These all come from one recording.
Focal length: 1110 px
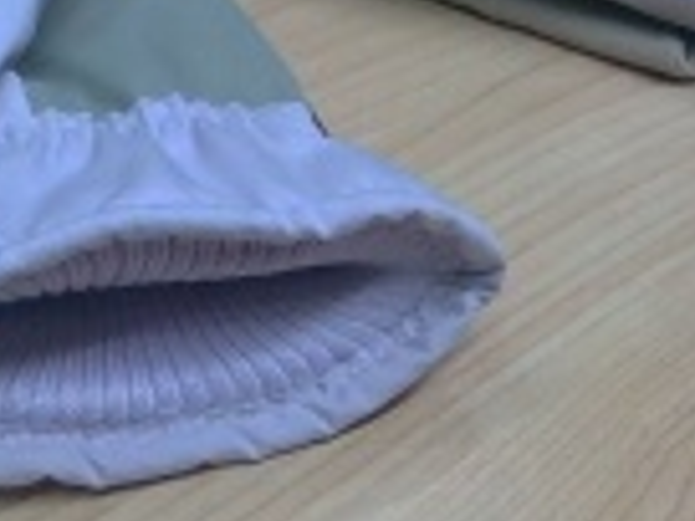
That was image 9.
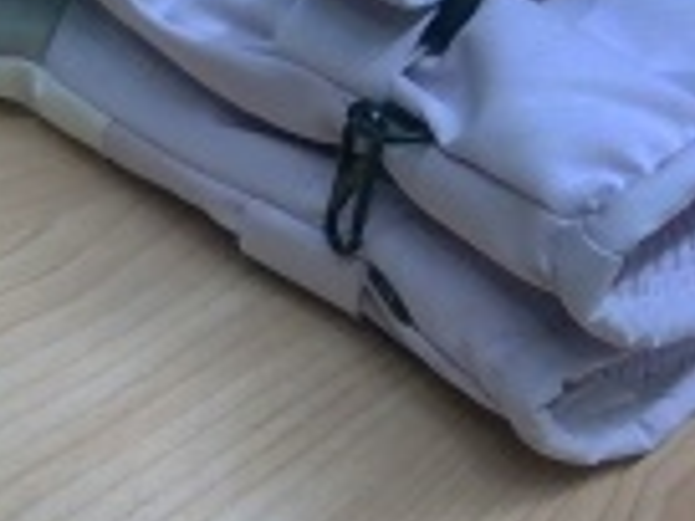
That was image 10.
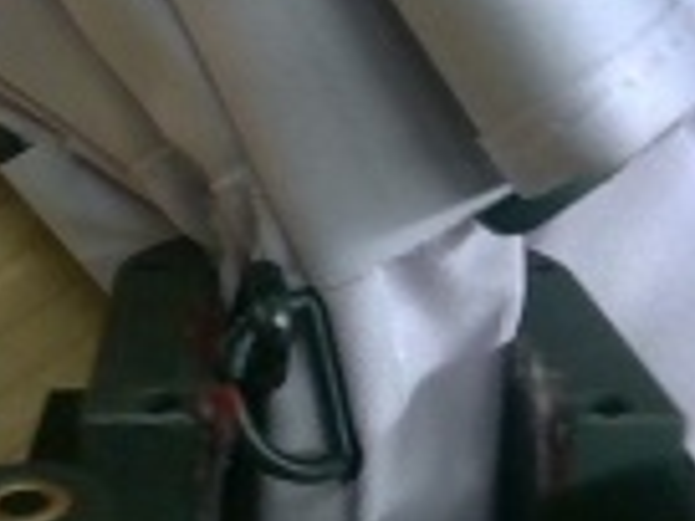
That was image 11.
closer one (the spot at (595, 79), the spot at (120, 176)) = The spot at (595, 79).
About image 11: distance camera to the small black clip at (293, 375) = 3.3 inches.
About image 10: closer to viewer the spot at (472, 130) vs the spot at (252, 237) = The spot at (472, 130).
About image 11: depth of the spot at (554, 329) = 3.5 inches.
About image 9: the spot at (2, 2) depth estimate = 8.6 inches.
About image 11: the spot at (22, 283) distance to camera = 4.5 inches.
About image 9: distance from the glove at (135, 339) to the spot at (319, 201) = 1.5 inches.
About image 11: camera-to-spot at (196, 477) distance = 2.9 inches.
